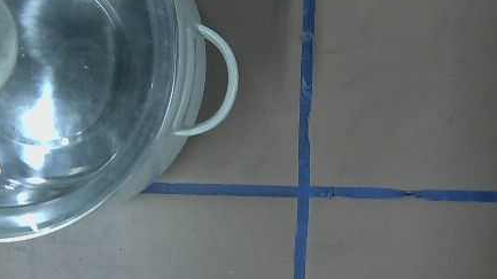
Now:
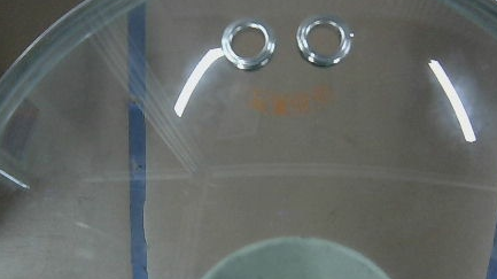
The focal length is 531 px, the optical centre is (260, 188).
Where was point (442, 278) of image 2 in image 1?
out of view
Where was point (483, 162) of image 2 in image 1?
out of view
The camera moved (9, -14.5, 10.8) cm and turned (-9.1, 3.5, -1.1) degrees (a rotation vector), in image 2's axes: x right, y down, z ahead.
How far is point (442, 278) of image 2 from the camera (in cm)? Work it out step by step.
Match in image 1: out of view, so can't triangulate
Estimated depth ~ 35.8 cm
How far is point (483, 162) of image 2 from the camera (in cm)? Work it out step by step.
Match in image 1: out of view, so can't triangulate
Estimated depth ~ 33.2 cm
